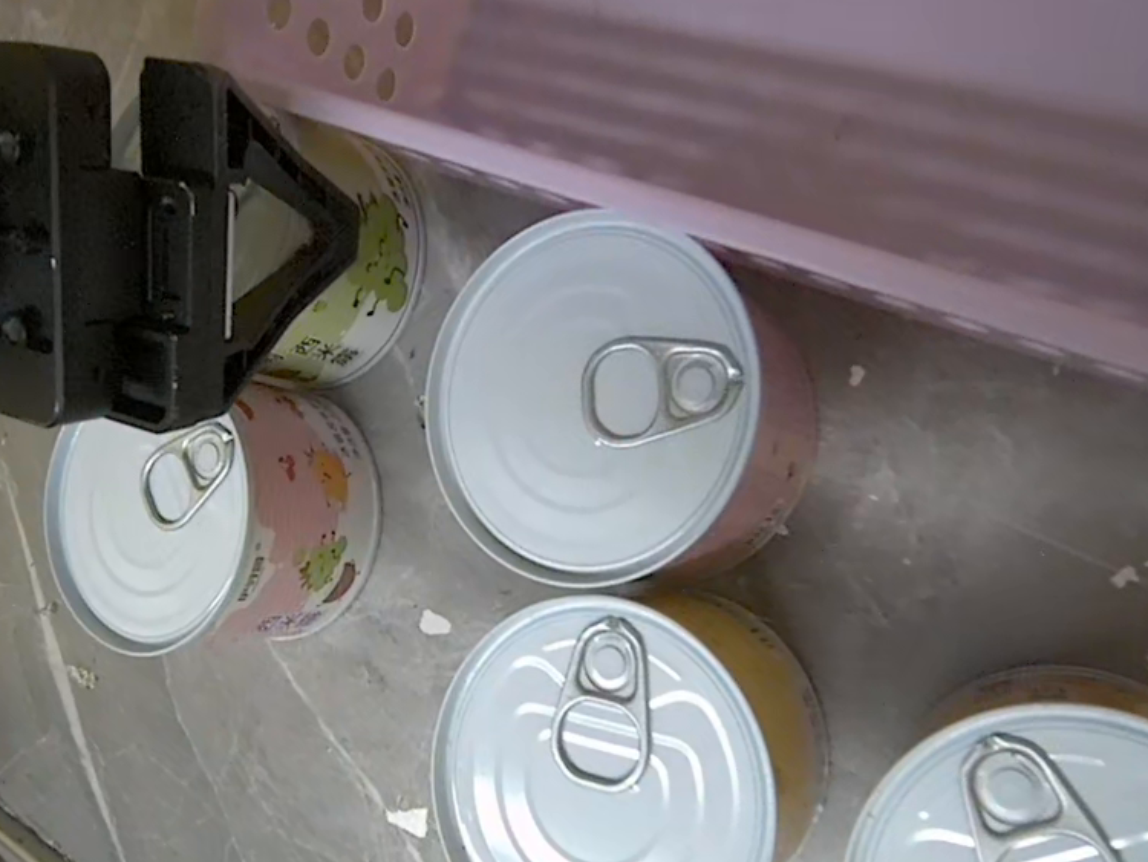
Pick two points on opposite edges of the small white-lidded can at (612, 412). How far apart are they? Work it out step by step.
True size ≈ 7.4 cm
Edge pixels: (476, 540), (741, 294)
Size in pixels = √((741 − 476)² + (540 − 294)²) = 362 px
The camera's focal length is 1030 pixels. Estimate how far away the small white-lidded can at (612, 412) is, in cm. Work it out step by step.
Distance = focal length × true size / size in pixels = 1030 × 7.4 / 362 = 21.1 cm
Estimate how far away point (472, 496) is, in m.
0.234
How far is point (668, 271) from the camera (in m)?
0.212
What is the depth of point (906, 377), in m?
0.245
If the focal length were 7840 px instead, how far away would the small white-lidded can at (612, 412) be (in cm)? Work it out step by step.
Distance = focal length × true size / size in pixels = 7840 × 7.4 / 362 = 160.3 cm
